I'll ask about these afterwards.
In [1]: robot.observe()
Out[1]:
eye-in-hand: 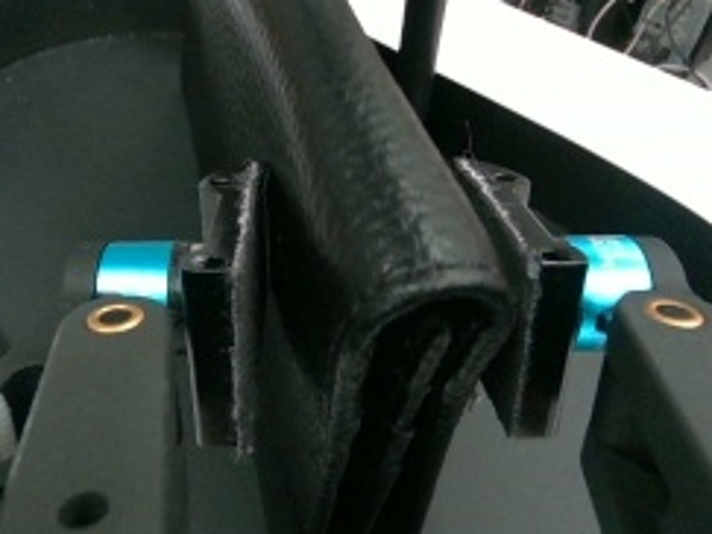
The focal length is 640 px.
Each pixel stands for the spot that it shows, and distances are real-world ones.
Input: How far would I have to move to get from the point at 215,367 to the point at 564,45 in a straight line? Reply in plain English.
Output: ~0.288m
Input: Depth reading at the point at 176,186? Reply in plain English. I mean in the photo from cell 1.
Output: Maybe 0.205m.
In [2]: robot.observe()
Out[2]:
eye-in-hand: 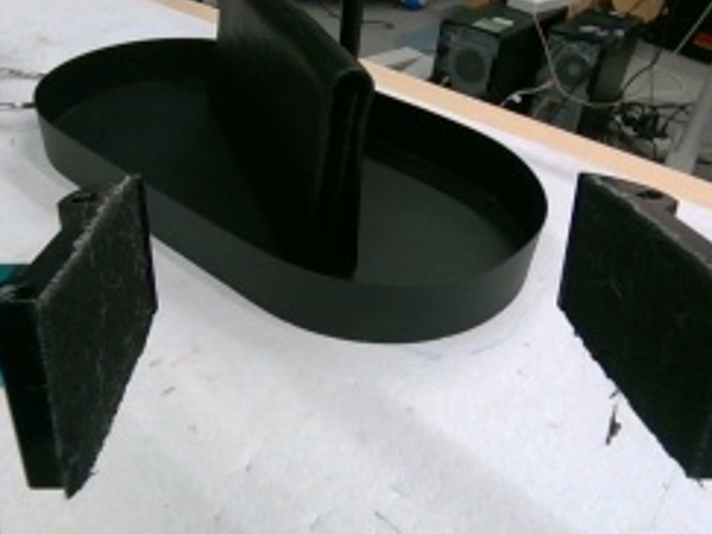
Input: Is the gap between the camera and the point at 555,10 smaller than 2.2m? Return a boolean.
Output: true
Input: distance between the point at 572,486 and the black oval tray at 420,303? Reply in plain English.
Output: Best guess: 0.078m.
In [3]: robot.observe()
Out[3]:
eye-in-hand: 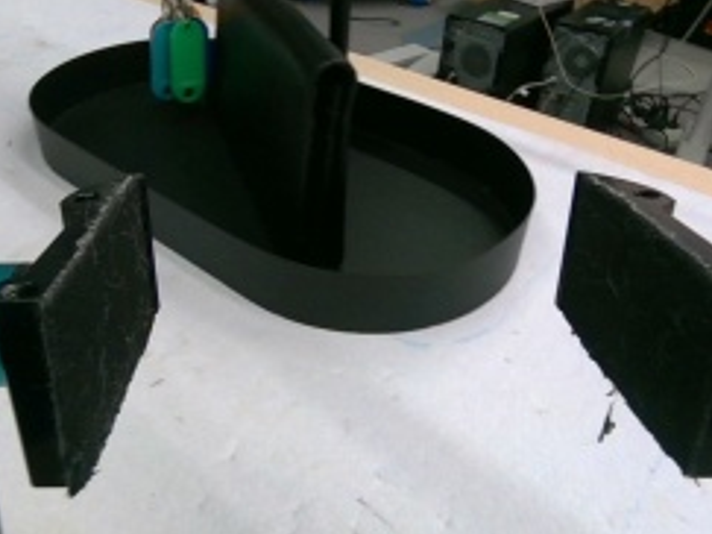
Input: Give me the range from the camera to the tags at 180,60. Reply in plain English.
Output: 0.373m from the camera.
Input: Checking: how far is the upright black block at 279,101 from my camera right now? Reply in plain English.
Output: Around 0.265m.
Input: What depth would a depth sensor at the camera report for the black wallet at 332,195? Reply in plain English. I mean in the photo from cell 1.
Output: Roughly 0.070m.
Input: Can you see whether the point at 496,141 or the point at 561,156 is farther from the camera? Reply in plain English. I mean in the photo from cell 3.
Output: The point at 561,156 is deeper.
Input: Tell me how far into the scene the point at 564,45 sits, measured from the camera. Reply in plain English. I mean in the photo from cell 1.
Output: It's about 0.313m away.
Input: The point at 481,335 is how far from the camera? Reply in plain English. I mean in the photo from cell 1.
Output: It's 0.064m away.
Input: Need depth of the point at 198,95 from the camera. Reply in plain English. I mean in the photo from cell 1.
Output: Depth: 0.202m.
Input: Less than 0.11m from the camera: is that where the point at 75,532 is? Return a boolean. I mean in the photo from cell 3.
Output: false
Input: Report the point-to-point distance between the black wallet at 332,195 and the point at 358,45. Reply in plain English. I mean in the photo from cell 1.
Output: Straight line: 0.030m.
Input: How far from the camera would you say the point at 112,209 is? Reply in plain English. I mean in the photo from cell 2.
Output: Roughly 0.093m from the viewpoint.
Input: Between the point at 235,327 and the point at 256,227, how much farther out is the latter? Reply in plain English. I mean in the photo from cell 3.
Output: The point at 256,227 is farther by 0.053m.
